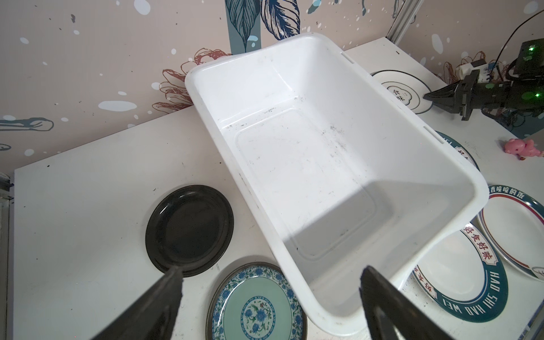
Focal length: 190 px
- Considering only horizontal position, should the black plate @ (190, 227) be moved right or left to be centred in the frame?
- right
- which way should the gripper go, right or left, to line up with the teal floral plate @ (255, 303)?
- left
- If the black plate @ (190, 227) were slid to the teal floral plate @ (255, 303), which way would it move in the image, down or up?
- down
